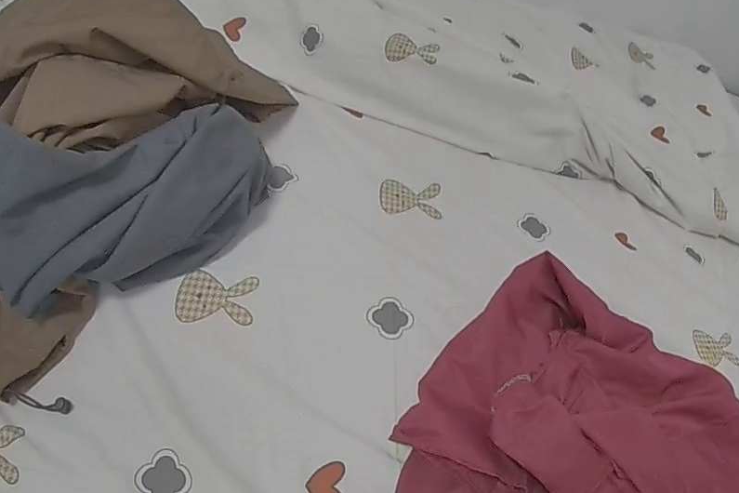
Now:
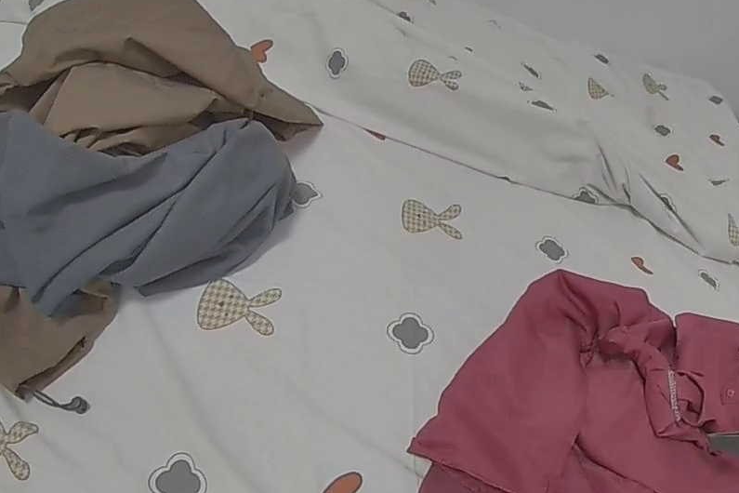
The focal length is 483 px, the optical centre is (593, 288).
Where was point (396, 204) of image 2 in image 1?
[374, 184]
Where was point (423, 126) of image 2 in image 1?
[401, 102]
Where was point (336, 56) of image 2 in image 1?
[310, 32]
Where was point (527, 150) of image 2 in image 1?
[508, 125]
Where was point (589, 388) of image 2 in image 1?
[570, 372]
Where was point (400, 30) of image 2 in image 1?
[376, 2]
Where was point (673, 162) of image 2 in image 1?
[658, 134]
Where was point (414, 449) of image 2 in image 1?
[395, 437]
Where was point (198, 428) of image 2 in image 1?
[181, 423]
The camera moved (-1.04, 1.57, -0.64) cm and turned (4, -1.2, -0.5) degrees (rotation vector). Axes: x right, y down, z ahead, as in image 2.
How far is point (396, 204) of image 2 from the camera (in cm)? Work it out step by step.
Match in image 1: (374, 184)
Lens distortion: too large to triangulate
Depth by eye: about 59.2 cm
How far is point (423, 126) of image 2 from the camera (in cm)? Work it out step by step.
Match in image 1: (401, 102)
Lens distortion: too large to triangulate
Depth by eye: about 68.4 cm
